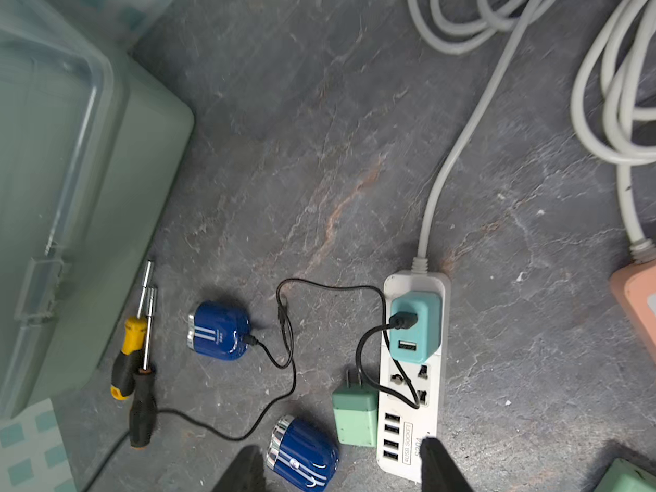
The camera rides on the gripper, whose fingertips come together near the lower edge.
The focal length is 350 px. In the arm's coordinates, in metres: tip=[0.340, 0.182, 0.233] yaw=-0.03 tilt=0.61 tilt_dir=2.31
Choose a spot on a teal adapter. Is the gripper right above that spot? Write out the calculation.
Teal adapter: at (414, 343)
Where the gripper would land: (456, 330)
Gap right in the picture ≈ -0.016 m
Gap up in the picture ≈ 0.005 m, ignoring height (the point only appears below the landing spot because of the viewpoint)
Picture right, in the arm's axes = (cos(yaw), sin(yaw)) = (cos(-0.03), sin(-0.03)) = (1.000, -0.030)
Picture up, in the arm's axes = (-sin(yaw), cos(yaw)) = (0.030, 1.000)
Move = gap right × picture right + gap up × picture up = -0.016 × (1.000, -0.030) + 0.005 × (0.030, 1.000) = (-0.016, 0.005) m
Goal = tip + move = (0.340, 0.182) + (-0.016, 0.005) = (0.324, 0.187) m
Distance to move = √((-0.016)² + 0.005²) = 0.017 m
Lined up (within 0.02 m)? 0.017 < 0.02, so yes
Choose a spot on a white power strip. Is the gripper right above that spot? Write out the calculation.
White power strip: at (407, 425)
Where the gripper would land: (456, 330)
Gap right in the picture ≈ -0.034 m
Gap up in the picture ≈ -0.071 m
Picture right, in the arm's axes = (cos(yaw), sin(yaw)) = (cos(-0.03), sin(-0.03)) = (1.000, -0.030)
Picture up, in the arm's axes = (-sin(yaw), cos(yaw)) = (0.030, 1.000)
Move = gap right × picture right + gap up × picture up = -0.034 × (1.000, -0.030) + (-0.071) × (0.030, 1.000) = (-0.036, -0.070) m
Goal = tip + move = (0.340, 0.182) + (-0.036, -0.070) = (0.304, 0.112) m
Distance to move = √((-0.036)² + (-0.070)²) = 0.079 m
Lined up (within 0.02 m)? 0.079 ≥ 0.02, so no
